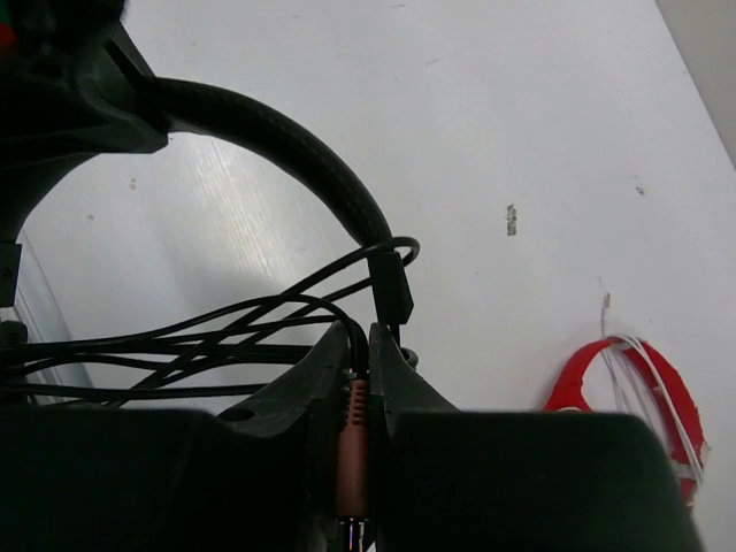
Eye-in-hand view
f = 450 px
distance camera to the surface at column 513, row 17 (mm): 476
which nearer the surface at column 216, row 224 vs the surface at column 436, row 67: surface at column 216, row 224
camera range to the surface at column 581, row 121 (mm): 480
